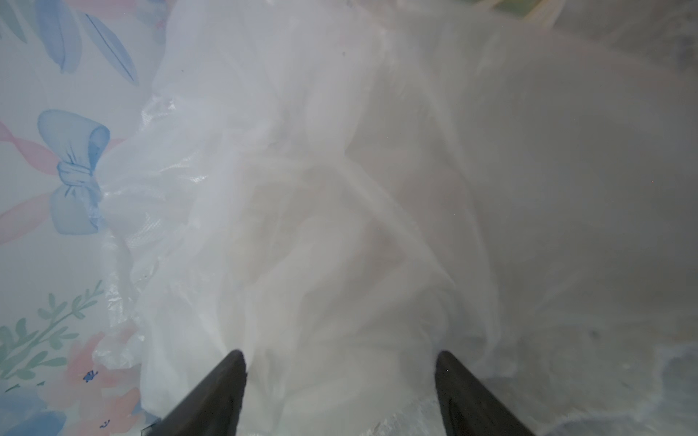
pixel x=601, y=297 distance from lens: 0.081 m
farther from lens, pixel x=60, y=290 or pixel x=360, y=16: pixel x=60, y=290
est. distance pixel x=580, y=262 to pixel x=563, y=219: 0.015 m
distance from camera to pixel x=486, y=308: 0.100 m
distance camera to pixel x=585, y=238: 0.083 m
